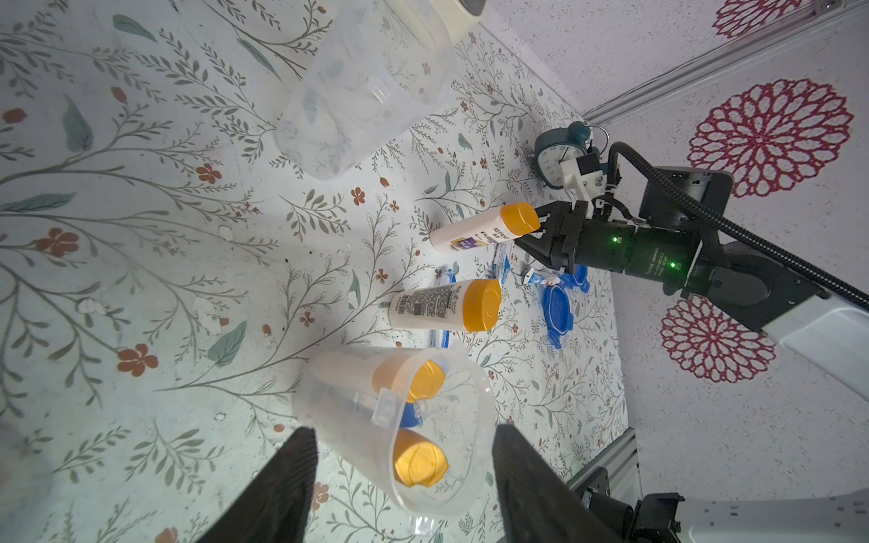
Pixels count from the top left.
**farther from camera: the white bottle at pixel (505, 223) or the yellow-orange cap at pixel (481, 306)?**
white bottle

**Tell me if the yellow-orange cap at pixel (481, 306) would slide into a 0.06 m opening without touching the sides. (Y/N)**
Y.

